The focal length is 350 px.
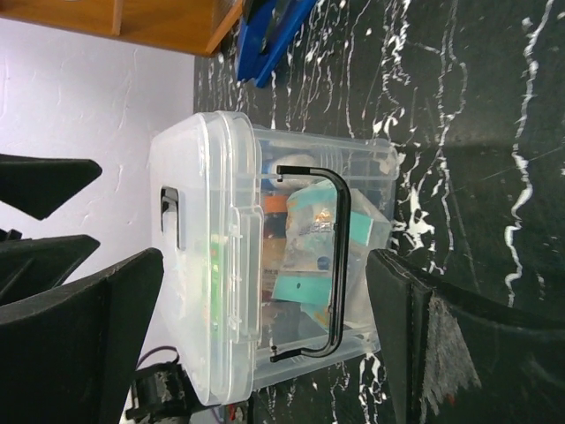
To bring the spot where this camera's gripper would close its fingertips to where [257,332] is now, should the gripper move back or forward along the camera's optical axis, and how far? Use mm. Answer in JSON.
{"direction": "forward", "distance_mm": 28}

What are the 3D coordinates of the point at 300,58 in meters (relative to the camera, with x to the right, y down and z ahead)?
(0.017, -0.157, 0.347)

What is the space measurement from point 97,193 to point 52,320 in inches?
28.07

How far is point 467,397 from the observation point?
7.4 centimetres

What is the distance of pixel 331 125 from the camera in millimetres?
304

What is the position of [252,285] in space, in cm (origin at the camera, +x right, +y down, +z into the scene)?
(-1.5, 3.5, 17.2)

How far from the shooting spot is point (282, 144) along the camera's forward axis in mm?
191

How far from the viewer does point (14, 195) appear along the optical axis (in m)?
0.277

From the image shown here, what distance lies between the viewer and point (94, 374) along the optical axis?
91 mm

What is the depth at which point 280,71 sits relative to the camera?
38.5 centimetres

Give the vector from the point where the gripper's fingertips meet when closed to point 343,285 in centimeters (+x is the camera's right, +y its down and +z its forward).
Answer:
(4.2, 2.2, 4.4)

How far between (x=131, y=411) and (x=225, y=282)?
1.335 feet

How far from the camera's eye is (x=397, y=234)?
0.240 m

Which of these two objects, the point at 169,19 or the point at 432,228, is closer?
the point at 432,228

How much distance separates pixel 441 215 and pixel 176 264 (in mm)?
186

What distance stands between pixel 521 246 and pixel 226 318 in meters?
0.152

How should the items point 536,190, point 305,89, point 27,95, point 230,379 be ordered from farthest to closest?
point 27,95 → point 305,89 → point 230,379 → point 536,190

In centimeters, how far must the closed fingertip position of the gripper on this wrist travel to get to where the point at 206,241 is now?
5.7

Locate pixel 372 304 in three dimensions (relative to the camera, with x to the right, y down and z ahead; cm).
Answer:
(3.6, 3.6, 13.9)

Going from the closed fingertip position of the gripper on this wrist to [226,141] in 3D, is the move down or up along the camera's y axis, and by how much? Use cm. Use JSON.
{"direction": "up", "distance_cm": 5.3}

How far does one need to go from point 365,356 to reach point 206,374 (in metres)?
0.135

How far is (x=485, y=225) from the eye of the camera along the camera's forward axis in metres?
0.185

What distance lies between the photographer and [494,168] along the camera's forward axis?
7.08 inches

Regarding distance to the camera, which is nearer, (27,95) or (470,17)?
(470,17)

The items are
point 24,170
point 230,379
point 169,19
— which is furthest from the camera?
point 169,19

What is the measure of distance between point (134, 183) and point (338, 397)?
23.84 inches

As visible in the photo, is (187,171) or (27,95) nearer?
(187,171)
